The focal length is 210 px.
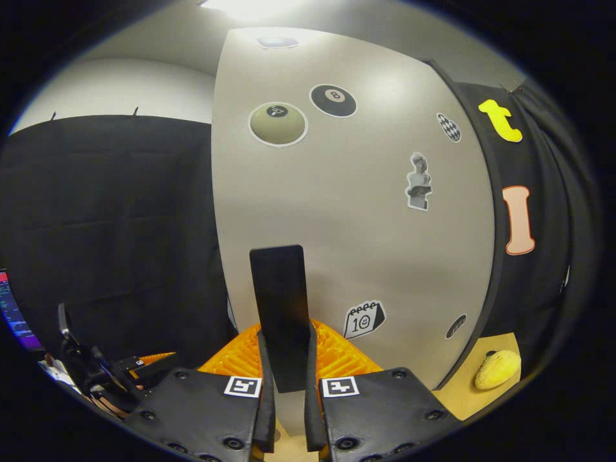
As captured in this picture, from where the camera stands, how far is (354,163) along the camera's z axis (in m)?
0.16

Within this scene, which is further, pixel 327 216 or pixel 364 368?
pixel 327 216

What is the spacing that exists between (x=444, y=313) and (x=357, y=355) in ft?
0.52

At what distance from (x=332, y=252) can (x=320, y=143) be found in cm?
9.8

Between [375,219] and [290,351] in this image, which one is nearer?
[290,351]

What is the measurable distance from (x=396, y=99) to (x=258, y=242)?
8.91 inches

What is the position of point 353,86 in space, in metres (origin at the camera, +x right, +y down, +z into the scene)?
(0.053, -0.171, 0.162)

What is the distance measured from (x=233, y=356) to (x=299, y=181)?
0.14 meters

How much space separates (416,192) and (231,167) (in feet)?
0.53

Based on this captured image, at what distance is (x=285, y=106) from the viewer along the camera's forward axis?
14.8 cm

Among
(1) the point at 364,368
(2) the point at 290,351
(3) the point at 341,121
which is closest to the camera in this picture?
(1) the point at 364,368

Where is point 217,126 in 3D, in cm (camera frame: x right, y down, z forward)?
(-7.0, -9.7, 13.4)

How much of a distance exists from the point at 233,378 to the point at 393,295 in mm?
151

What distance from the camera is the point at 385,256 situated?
0.16 m

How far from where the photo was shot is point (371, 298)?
0.523ft

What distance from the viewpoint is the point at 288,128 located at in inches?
5.82

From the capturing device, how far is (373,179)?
16.1 cm

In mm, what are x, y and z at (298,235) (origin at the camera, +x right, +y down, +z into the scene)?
(-7, 3, 145)

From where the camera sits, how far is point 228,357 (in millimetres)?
82

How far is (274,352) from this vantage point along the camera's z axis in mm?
108

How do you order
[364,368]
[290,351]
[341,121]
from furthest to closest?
[341,121] > [290,351] > [364,368]

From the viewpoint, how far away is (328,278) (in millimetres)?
150

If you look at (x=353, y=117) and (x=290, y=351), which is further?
(x=353, y=117)
